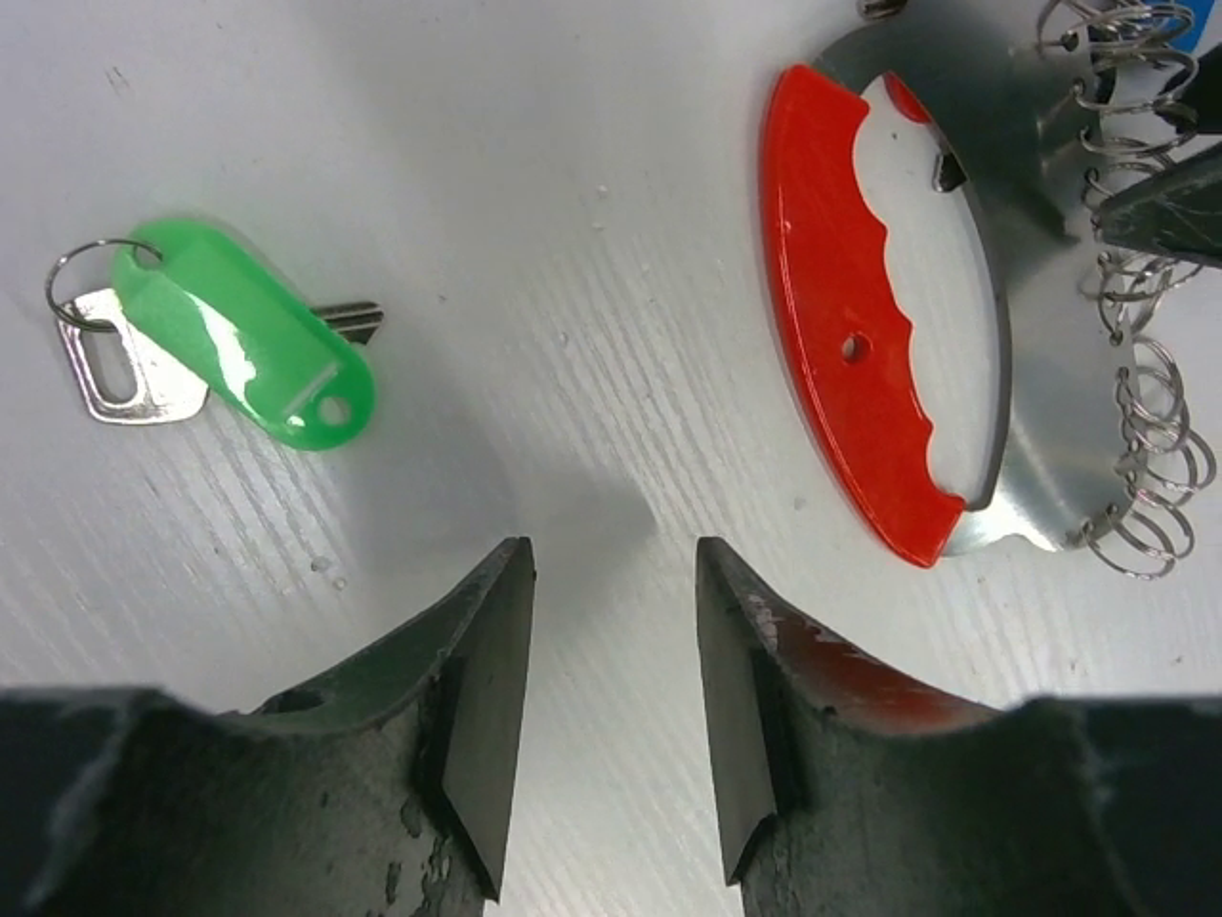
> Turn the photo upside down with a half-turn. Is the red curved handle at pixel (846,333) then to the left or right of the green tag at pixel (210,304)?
Left.
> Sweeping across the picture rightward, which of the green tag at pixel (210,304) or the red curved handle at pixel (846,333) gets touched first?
The green tag.
